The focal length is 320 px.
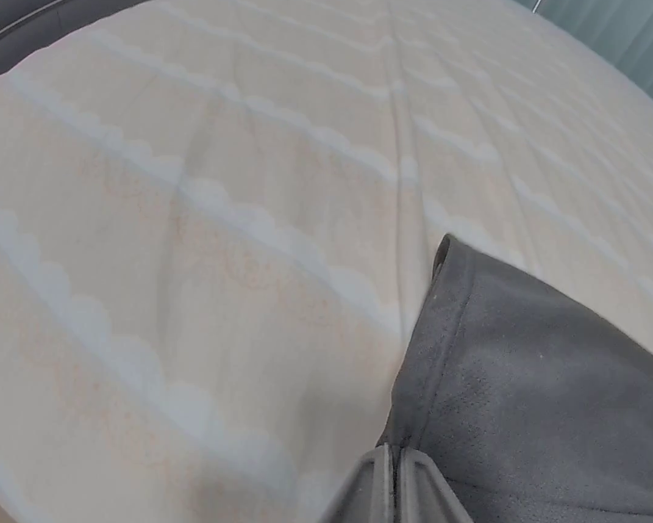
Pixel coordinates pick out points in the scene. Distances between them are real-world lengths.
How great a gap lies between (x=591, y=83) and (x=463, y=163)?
21.23 inches

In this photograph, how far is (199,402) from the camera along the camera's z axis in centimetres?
10.4

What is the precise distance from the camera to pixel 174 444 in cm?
9.6

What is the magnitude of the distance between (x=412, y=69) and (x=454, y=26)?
0.230 metres

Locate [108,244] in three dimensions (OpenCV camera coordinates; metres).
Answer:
(-0.098, -0.009, 0.132)

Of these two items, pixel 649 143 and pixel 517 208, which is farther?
pixel 649 143

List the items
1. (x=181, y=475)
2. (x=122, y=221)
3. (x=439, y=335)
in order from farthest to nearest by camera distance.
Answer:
(x=122, y=221), (x=439, y=335), (x=181, y=475)

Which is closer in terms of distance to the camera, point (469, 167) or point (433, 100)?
point (469, 167)

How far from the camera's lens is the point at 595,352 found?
0.122 metres

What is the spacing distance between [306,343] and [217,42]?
260mm

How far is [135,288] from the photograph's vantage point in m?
0.123

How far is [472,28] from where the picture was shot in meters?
0.399

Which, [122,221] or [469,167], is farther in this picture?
[469,167]

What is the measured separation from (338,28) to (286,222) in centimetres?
25.5

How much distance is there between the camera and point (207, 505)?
8.6 centimetres

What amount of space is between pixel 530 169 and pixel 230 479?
0.263 meters

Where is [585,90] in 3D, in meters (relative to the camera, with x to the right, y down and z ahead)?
(0.408, -0.302, 0.382)

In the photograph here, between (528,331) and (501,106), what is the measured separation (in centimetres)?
23.3

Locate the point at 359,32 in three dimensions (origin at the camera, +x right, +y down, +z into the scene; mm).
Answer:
(24, -234, 287)

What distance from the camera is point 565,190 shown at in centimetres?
20.5

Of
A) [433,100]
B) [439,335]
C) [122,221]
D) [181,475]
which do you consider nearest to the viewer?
[181,475]

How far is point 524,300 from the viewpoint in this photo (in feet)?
0.434

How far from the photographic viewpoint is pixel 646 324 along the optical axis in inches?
5.83
